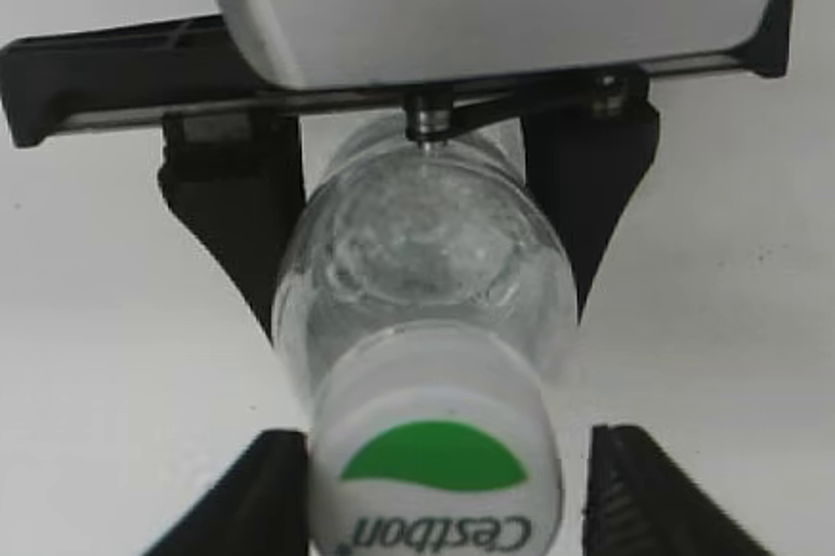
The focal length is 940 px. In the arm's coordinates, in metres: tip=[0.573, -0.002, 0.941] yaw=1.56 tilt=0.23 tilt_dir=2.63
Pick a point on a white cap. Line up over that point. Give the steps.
White cap: at (434, 497)
Spot straight below the gripper: (453, 498)
Error right in the picture ≈ -0.004 m
Error up in the picture ≈ 0.005 m
Picture right, in the arm's axes = (cos(yaw), sin(yaw)) = (cos(1.56), sin(1.56)) = (0.011, 1.000)
Picture up, in the arm's axes = (-sin(yaw), cos(yaw)) = (-1.000, 0.011)
Move = error right × picture right + error up × picture up = -0.004 × (0.011, 1.000) + 0.005 × (-1.000, 0.011) = (-0.005, -0.004) m
New position = tip + move = (0.573, -0.002) + (-0.005, -0.004) = (0.568, -0.006) m
Distance to move = √((-0.005)² + (-0.004)²) = 0.006 m
Lined up before moving (within 0.02 m)? 0.006 < 0.02, so yes
